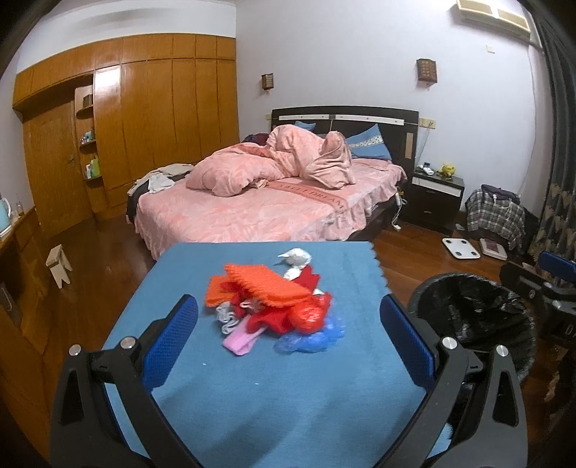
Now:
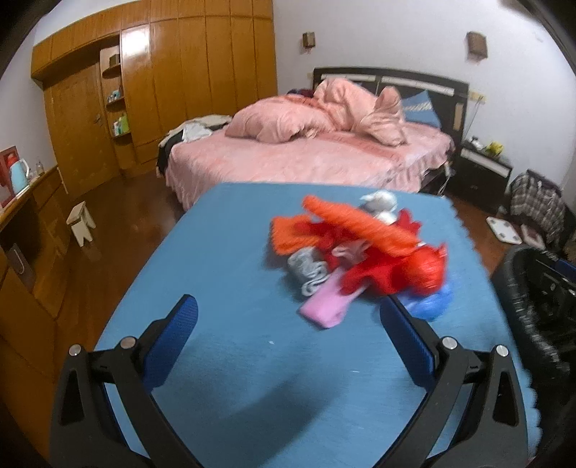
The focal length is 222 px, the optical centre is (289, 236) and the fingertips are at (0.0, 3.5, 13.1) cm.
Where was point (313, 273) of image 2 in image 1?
[225, 320]
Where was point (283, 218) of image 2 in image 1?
[217, 277]
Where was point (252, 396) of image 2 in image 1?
[189, 402]
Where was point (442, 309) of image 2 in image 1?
[330, 342]
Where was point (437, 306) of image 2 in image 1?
[324, 340]
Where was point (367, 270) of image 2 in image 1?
[263, 317]
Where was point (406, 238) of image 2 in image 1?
[290, 293]
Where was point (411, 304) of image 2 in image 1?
[297, 340]
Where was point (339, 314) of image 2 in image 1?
[247, 346]
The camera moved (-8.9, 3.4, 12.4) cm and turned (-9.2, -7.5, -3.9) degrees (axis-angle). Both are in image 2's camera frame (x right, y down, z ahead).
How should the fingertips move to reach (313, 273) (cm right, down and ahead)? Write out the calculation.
Same point in image 1: (225, 320)
Lens distortion: too large to triangulate
Depth ≈ 23.6 cm
Right of the camera = (x - centre x) × depth / focal length = (313 - 289) × 23.6 / 222 = 2.6 cm
Down from the camera = (y - centre y) × depth / focal length = (273 - 236) × 23.6 / 222 = 3.9 cm
Offset = (right, down, depth) - fingertips = (2.6, 3.9, 23.6) - (0.0, 3.5, 13.1) = (2.6, 0.4, 10.5) cm
Between the fingers? no
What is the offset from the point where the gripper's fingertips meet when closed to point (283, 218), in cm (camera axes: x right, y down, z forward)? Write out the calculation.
Same point in image 1: (217, 277)
Lens distortion: too large to triangulate
Depth ≈ 37.1 cm
Right of the camera = (x - centre x) × depth / focal length = (283 - 289) × 37.1 / 222 = -1.0 cm
Down from the camera = (y - centre y) × depth / focal length = (218 - 236) × 37.1 / 222 = -3.0 cm
Offset = (right, down, depth) - fingertips = (-1.0, -3.0, 37.1) - (0.0, 3.5, 13.1) = (-1.0, -6.5, 24.0) cm
Between the fingers? no
